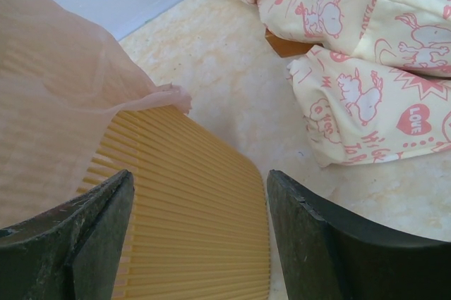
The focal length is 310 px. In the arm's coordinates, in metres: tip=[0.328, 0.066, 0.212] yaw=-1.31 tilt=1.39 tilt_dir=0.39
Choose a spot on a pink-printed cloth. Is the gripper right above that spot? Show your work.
Pink-printed cloth: at (385, 115)
Spot straight below the gripper: (326, 230)
Gap right in the image ≈ 0.078 m
Gap up in the image ≈ 0.070 m
Image right, in the arm's axes = (cos(yaw), sin(yaw)) = (cos(-1.31), sin(-1.31)) = (0.258, -0.966)
Image up, in the arm's axes = (-sin(yaw), cos(yaw)) = (0.966, 0.258)
Move = gap right × image right + gap up × image up = 0.078 × (0.258, -0.966) + 0.070 × (0.966, 0.258) = (0.088, -0.057) m
Target = tip + move = (0.328, 0.066) + (0.088, -0.057) = (0.416, 0.009) m
Distance to move = √(0.088² + (-0.057)²) = 0.105 m
Lined up (within 0.02 m)? 0.105 ≥ 0.02, so no
